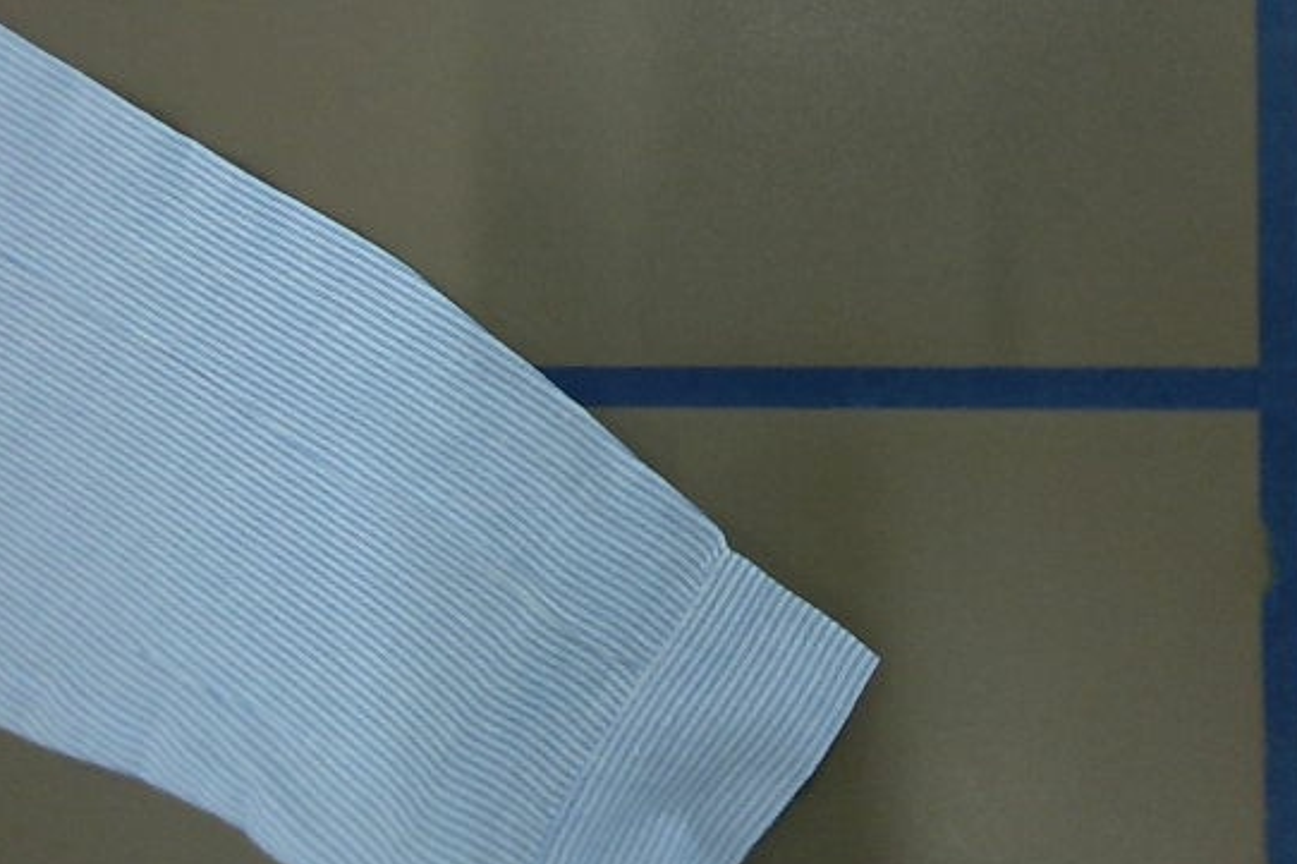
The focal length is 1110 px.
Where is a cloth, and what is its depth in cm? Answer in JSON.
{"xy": [285, 554], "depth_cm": 28.1}
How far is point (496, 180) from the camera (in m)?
0.276
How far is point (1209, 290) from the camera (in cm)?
25.3
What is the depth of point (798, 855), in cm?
26.5
